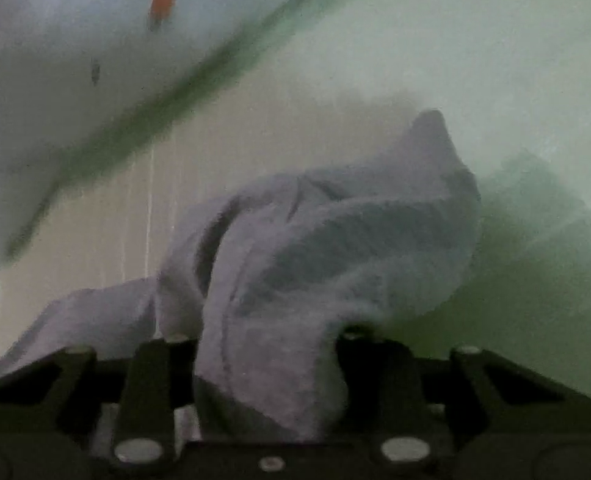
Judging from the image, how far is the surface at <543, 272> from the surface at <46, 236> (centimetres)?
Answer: They're about 62.3 cm apart.
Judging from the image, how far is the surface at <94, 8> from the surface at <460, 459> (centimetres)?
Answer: They're about 51.0 cm apart.
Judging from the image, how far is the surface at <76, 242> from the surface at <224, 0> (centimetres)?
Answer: They're about 34.1 cm apart.
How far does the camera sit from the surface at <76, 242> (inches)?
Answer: Estimated at 20.5 in.
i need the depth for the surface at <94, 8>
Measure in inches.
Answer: It's roughly 16.2 in from the lens.
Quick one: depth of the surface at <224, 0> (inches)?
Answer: Its depth is about 18.5 in.
